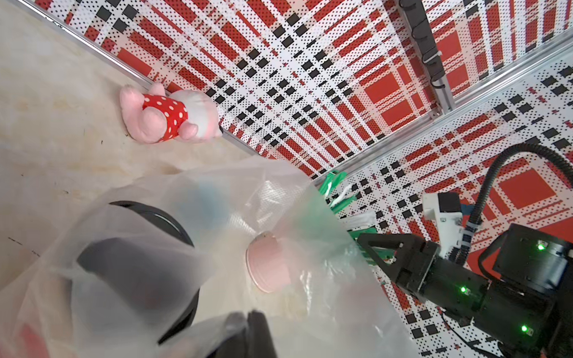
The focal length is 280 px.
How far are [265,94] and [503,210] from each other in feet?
1.967

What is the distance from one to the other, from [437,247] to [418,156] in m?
0.537

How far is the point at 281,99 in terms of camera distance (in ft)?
2.350

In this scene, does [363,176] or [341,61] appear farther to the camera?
[363,176]

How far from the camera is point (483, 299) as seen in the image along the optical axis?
37.0 centimetres

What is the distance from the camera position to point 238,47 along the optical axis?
57.5 centimetres

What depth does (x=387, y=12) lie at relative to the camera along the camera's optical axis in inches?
23.28

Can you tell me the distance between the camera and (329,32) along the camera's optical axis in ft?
1.958

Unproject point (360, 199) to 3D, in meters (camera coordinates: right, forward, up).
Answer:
(0.220, 0.935, -0.058)

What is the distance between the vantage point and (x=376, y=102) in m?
0.792

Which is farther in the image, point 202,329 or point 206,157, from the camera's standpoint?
point 206,157

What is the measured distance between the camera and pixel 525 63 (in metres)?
0.779

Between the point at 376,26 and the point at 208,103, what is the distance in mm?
381

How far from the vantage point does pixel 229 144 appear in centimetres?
67.4

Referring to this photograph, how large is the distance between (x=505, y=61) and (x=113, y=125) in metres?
0.899

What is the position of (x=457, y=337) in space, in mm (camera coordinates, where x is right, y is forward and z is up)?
(369, 707, -327)

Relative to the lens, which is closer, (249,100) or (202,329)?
(202,329)
